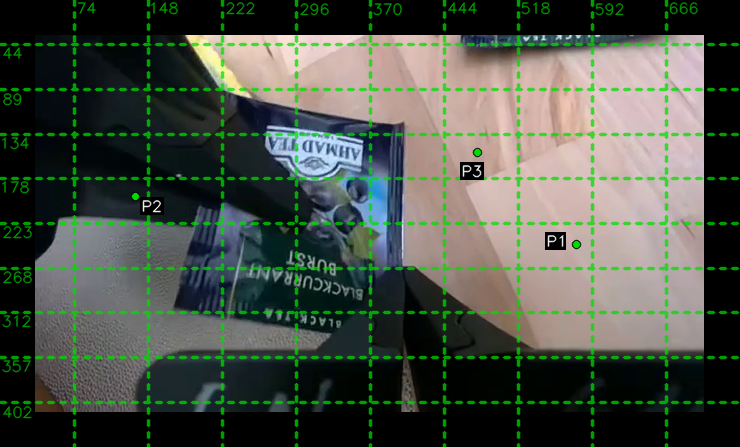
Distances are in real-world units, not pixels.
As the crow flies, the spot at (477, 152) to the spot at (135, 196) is 9.8 centimeters.
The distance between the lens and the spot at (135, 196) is 8.8 centimeters.
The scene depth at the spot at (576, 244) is 9.2 centimeters.
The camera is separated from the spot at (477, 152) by 10.5 centimeters.
